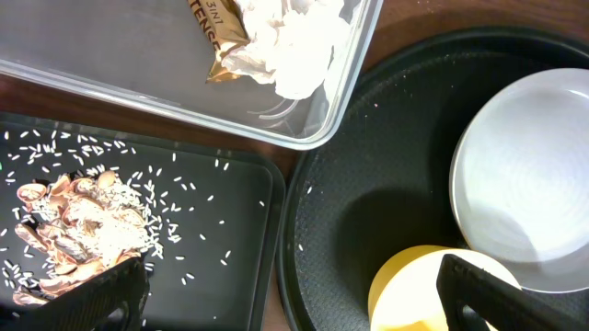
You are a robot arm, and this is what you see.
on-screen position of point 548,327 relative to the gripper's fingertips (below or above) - below
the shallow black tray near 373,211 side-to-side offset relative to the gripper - right by 6.9 centimeters
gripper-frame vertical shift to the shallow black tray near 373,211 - down by 7.9 centimeters
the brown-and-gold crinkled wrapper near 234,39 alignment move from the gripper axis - left by 4.4 centimeters; up by 5.9 centimeters
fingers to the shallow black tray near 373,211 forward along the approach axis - 14.7 centimeters
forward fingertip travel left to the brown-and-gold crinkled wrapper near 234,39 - 16.4 centimeters
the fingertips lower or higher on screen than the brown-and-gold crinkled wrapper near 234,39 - lower
